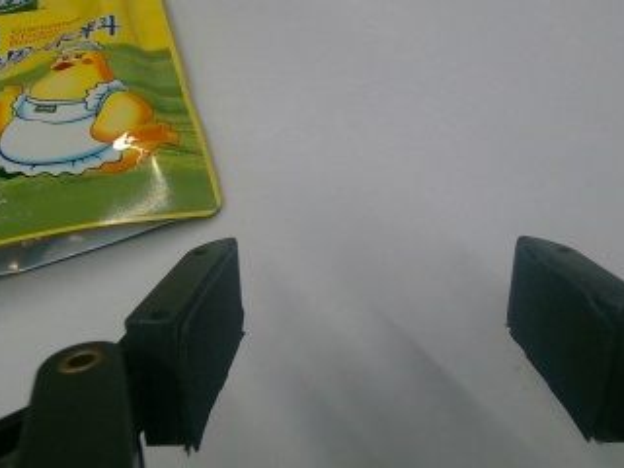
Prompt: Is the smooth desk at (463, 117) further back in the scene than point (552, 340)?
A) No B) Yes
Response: B) Yes

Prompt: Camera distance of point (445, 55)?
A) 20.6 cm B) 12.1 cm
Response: A) 20.6 cm

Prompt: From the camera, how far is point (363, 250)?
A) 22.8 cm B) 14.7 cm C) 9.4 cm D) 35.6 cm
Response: B) 14.7 cm

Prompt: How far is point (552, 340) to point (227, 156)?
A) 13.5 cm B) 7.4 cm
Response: A) 13.5 cm

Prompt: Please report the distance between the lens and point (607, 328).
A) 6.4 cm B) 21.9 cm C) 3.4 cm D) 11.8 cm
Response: A) 6.4 cm

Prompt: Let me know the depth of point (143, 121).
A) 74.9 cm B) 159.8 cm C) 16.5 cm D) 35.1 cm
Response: C) 16.5 cm

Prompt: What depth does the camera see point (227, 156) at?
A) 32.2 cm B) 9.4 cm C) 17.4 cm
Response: C) 17.4 cm

